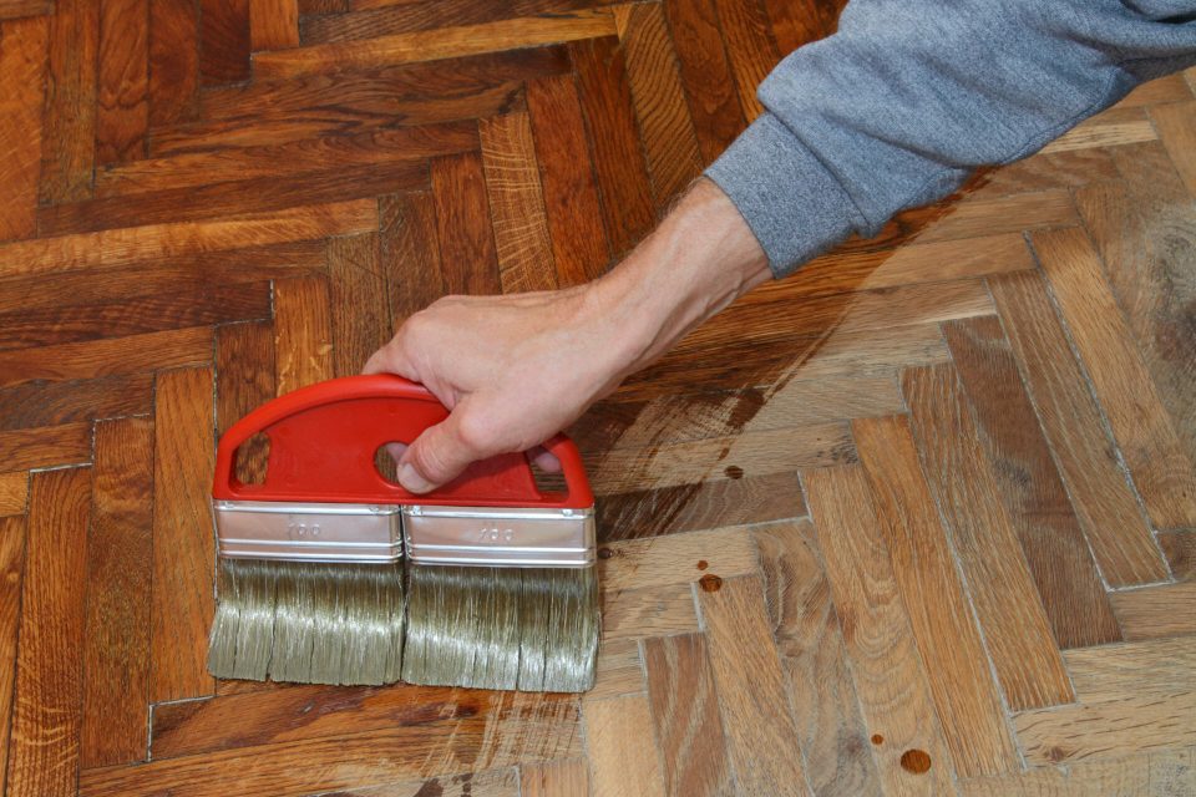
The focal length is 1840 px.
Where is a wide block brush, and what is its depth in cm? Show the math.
Pixel: (361, 539)
Opposite edges: (216, 509), (597, 607)
Size in pixels = sqrt((597 - 216)^2 + (607 - 509)^2) = 393 px
Real size ≈ 21.4 cm
Depth = focal length * real size / size in pixels = 1840 * 21.4 / 393 = 100.2 cm
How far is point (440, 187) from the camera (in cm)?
117.6
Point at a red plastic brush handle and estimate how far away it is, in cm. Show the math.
Pixel: (350, 445)
Opposite edges: (223, 437), (586, 478)
Size in pixels = sqrt((586 - 223)^2 + (478 - 437)^2) = 365 px
Real size ≈ 19.0 cm
Depth = focal length * real size / size in pixels = 1840 * 19.0 / 365 = 95.8 cm
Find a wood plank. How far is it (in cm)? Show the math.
Pixel: (934, 602)
Opposite edges: (877, 420), (992, 773)
Size in pixels = sqrt((992 - 877)^2 + (773 - 420)^2) = 371 px
Real size ≈ 21.1 cm
Depth = focal length * real size / size in pixels = 1840 * 21.1 / 371 = 104.6 cm
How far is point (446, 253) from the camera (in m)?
1.151
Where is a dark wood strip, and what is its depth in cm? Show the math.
Pixel: (120, 594)
Opposite edges: (112, 763), (125, 420)
Size in pixels = sqrt((125 - 112)^2 + (763 - 420)^2) = 343 px
Real size ≈ 19.7 cm
Depth = focal length * real size / size in pixels = 1840 * 19.7 / 343 = 105.7 cm
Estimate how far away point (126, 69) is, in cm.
124.3
